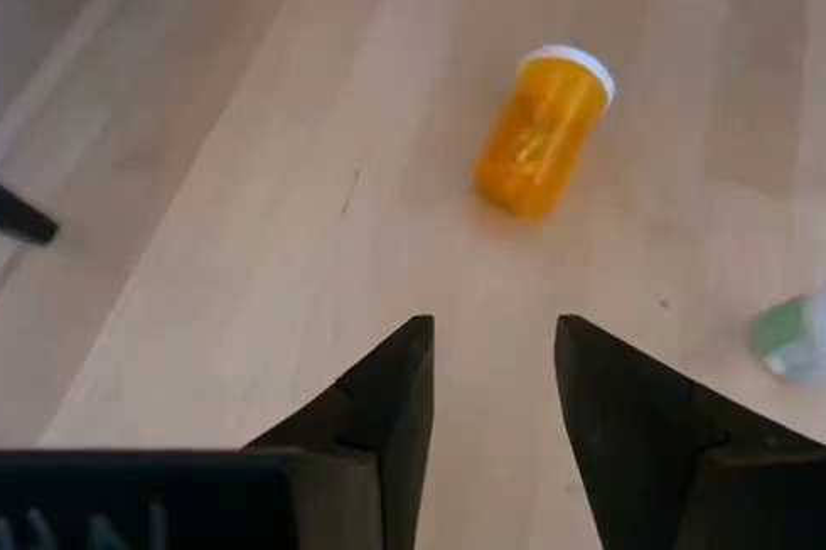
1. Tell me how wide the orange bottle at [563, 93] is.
It's about 1.5 in across.
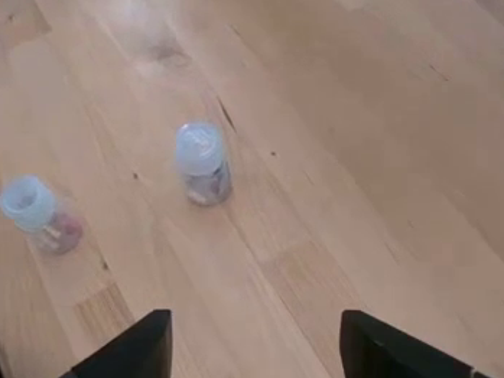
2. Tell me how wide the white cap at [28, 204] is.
It's about 1.4 in across.
